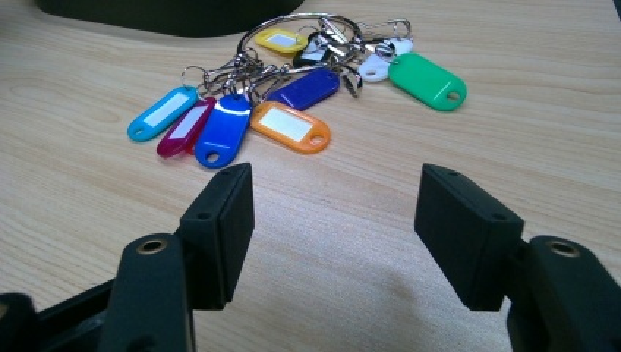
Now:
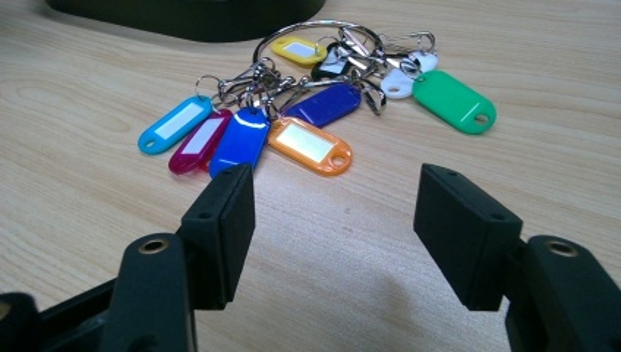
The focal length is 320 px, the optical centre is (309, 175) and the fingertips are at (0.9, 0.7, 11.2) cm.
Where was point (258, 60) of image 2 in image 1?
[242, 51]
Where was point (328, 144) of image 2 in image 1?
[308, 125]
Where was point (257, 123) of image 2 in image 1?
[241, 111]
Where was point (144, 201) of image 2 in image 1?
[133, 183]
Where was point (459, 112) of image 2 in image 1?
[432, 91]
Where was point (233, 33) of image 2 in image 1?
[218, 27]
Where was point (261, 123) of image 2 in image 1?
[245, 111]
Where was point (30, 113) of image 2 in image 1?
[23, 109]
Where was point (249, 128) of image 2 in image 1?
[233, 114]
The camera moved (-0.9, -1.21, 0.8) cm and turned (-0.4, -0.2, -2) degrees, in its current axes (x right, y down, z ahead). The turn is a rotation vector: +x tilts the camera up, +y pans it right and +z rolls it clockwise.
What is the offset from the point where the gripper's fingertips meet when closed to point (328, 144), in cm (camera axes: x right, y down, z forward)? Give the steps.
Same point in image 1: (308, 125)
Lens distortion: small
Without the rotation = (308, 125) rotated by (0.4, 0.2, 2) degrees = (311, 123)
Parallax in y = 123 - 144 = -21 px
Pixels from centre = 123 - 175 = -52 px
Depth = (focal length * move down - pixels from centre * move ahead) / parallax = (320 * (-1.21) - (-52) * 0.8) / (-21) = (-387.2 - (-41.6)) / (-21) = -345.6 / (-21) = 16.5 cm
Right of the camera = (x - centre x) * depth / focal length = (328 - 309) * 16.5 / 320 = 1.0 cm
Down from the camera = (y - centre y) * depth / focal length = (144 - 175) * 16.5 / 320 = -1.6 cm
Offset = (right, down, depth) - fingertips = (1.0, -1.6, 16.5) - (0.9, 0.7, 11.2) = (0.1, -2.3, 5.3) cm
Between the fingers? no
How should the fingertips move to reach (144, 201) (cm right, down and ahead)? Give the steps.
Same point in image 1: (133, 183)
Lens distortion: small
Without the rotation = (133, 183) rotated by (0.4, 0.2, 2) degrees = (134, 175)
Parallax in y = 175 - 201 = -26 px
Pixels from centre = 175 - 175 = 0 px
Depth = (focal length * move down - pixels from centre * move ahead) / parallax = (320 * (-1.21) - 0 * 0.8) / (-26) = (-387.2 - 0) / (-26) = -387.2 / (-26) = 14.9 cm
Right of the camera = (x - centre x) * depth / focal length = (144 - 309) * 14.9 / 320 = -7.7 cm
Down from the camera = (y - centre y) * depth / focal length = (201 - 175) * 14.9 / 320 = 1.2 cm
Offset = (right, down, depth) - fingertips = (-7.7, 1.2, 14.9) - (0.9, 0.7, 11.2) = (-8.6, 0.5, 3.7) cm
Between the fingers? no
